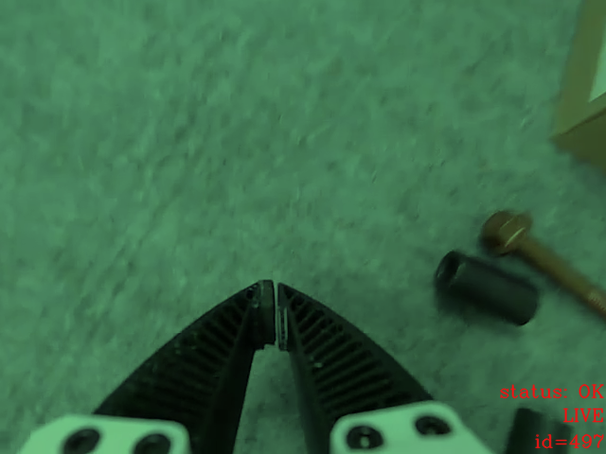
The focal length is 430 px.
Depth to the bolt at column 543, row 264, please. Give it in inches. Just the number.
6
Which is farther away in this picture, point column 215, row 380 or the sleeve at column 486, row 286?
sleeve at column 486, row 286
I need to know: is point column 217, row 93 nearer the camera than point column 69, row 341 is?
No.
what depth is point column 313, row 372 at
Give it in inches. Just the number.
4
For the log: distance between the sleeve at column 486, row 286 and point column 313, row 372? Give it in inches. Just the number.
3
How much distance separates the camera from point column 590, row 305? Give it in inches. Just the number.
6
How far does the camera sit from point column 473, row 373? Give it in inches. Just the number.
6
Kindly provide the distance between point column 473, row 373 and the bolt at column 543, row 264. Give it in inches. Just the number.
2
